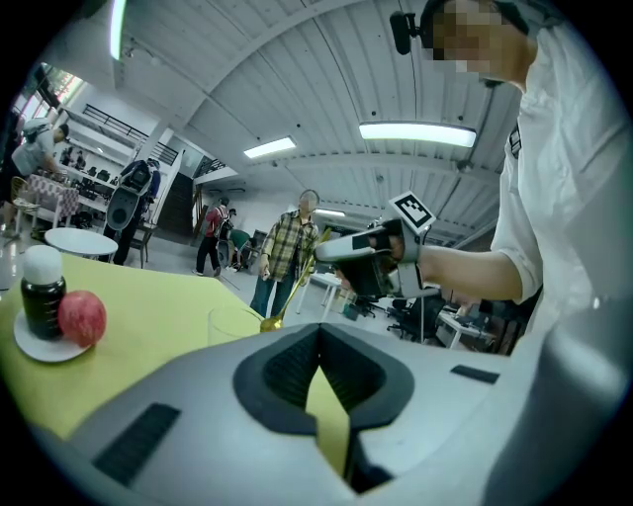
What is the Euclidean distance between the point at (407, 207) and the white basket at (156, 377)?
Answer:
This image doesn't seem to have a white basket in it.
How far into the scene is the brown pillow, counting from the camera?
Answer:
I'd need a view that shows the brown pillow, and this one doesn't.
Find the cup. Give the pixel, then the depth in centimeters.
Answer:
(233, 325), 16.8 cm
